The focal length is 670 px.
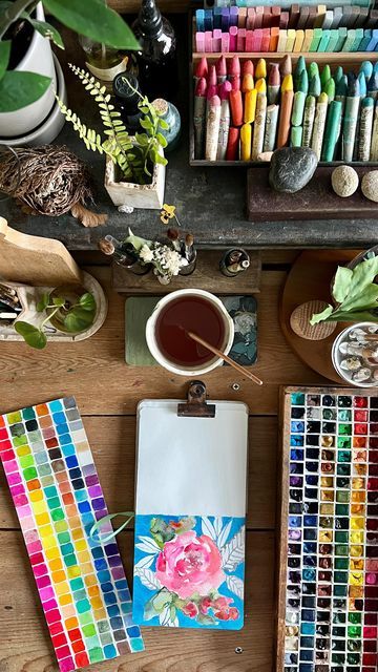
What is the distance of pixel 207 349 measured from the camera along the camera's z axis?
3.34 ft

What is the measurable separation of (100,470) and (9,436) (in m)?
0.16

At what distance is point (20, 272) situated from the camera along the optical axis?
3.22 feet

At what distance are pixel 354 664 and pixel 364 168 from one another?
2.36 ft

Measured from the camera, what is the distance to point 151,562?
3.42ft

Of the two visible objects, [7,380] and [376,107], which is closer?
[376,107]

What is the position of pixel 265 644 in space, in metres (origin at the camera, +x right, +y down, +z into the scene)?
(0.12, 0.48, 1.05)

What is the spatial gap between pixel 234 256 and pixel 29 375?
390 mm

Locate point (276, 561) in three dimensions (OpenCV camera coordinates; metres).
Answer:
(0.14, 0.35, 1.03)

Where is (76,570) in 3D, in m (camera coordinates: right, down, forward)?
(-0.18, 0.37, 1.05)

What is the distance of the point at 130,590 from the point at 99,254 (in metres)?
0.54

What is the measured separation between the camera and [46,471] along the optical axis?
1.07 m

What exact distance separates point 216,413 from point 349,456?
0.21 m

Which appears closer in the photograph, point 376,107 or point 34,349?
point 376,107

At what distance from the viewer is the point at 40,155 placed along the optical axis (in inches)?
34.4

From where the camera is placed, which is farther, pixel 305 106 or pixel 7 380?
pixel 7 380

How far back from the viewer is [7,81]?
2.10 ft

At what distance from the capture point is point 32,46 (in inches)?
30.2

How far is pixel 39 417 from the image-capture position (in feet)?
3.53

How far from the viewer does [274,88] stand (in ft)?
2.91

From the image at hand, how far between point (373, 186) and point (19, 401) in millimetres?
636
